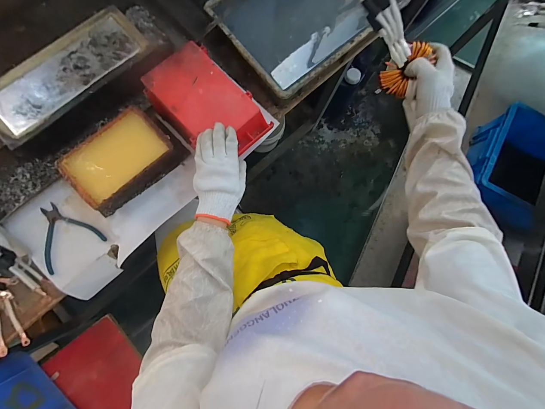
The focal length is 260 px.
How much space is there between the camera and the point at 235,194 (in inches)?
17.81

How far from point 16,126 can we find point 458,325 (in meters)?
0.764

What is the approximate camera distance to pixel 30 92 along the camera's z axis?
20.58 inches

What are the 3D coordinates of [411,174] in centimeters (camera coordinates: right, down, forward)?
(24.7, -5.3, 45.7)

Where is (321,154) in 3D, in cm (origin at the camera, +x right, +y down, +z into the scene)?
(28.3, -28.8, 148.4)

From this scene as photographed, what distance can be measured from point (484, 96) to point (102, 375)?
148.1 centimetres

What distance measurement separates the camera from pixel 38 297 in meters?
0.551

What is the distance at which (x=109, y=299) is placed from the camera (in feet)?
4.040

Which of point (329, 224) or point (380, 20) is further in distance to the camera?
point (329, 224)

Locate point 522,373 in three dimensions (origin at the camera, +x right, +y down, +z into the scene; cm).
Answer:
(18.1, 12.3, 18.7)

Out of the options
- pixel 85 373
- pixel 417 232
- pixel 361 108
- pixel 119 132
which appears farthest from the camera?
pixel 361 108

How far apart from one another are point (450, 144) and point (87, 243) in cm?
71.7

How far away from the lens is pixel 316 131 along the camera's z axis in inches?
58.71

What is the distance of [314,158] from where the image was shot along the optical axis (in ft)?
4.856

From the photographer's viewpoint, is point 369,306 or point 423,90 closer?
point 369,306

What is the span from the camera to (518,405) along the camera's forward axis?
175 mm

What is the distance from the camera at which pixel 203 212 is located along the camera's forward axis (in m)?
0.434

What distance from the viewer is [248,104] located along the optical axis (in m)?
0.511

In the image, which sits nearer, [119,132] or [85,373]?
[119,132]

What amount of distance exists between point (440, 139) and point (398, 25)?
0.679 ft

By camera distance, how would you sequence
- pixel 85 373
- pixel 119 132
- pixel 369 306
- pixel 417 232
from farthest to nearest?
1. pixel 85 373
2. pixel 119 132
3. pixel 417 232
4. pixel 369 306

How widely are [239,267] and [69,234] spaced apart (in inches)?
15.17

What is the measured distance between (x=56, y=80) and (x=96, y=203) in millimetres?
269
